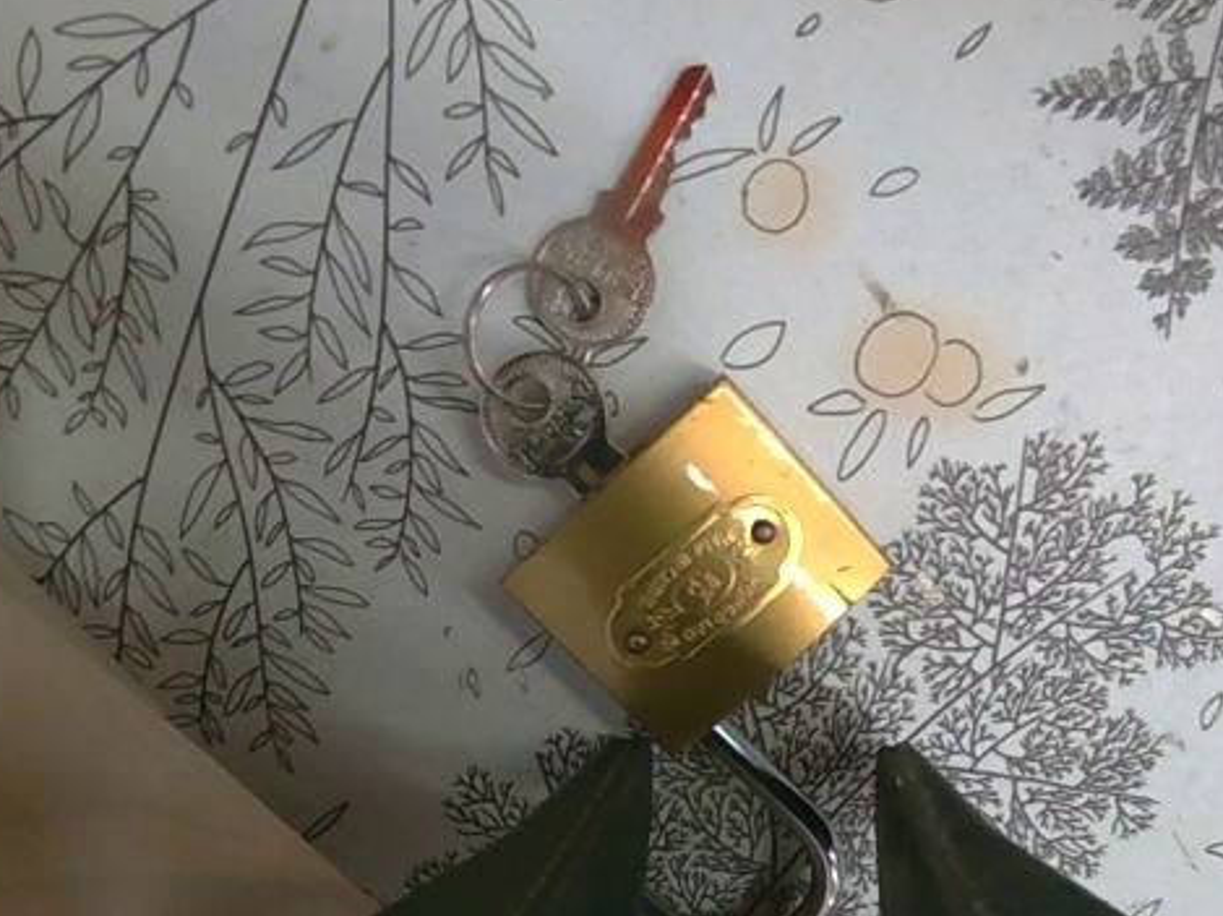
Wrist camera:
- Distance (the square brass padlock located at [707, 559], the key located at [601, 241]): 40 mm
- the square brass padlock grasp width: 36 mm
